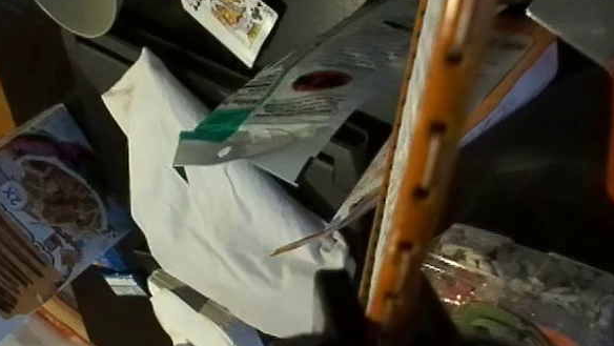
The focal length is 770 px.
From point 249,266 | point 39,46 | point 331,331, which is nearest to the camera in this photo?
point 331,331

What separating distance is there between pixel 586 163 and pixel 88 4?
1.469ft

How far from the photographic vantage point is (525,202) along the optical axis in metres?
0.599

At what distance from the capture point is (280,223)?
0.711 m

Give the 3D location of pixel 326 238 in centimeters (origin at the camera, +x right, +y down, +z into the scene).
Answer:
(1.7, 6.0, 70.4)

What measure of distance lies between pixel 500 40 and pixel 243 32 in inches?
10.29

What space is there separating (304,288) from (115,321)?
29.71 inches

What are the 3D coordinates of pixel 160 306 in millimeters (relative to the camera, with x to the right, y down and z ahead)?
(-197, 179, 1011)

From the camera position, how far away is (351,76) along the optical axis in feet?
1.456

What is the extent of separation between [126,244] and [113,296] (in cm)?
25.8

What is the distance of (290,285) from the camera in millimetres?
722

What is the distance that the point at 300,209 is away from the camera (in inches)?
28.06

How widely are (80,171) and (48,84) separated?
120 millimetres

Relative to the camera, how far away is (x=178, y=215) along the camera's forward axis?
2.501ft

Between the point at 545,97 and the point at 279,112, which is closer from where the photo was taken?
the point at 279,112

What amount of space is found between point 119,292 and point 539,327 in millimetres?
825

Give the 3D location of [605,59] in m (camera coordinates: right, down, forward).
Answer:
(0.156, -0.059, 0.430)

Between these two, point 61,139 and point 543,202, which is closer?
point 543,202

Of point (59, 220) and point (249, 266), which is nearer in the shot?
point (249, 266)

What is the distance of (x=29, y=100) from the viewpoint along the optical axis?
1053mm

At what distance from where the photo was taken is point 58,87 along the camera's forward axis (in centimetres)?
97.4

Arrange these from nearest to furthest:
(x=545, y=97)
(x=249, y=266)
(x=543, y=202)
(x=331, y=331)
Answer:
(x=331, y=331) → (x=545, y=97) → (x=543, y=202) → (x=249, y=266)

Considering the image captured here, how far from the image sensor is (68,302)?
9.737 ft
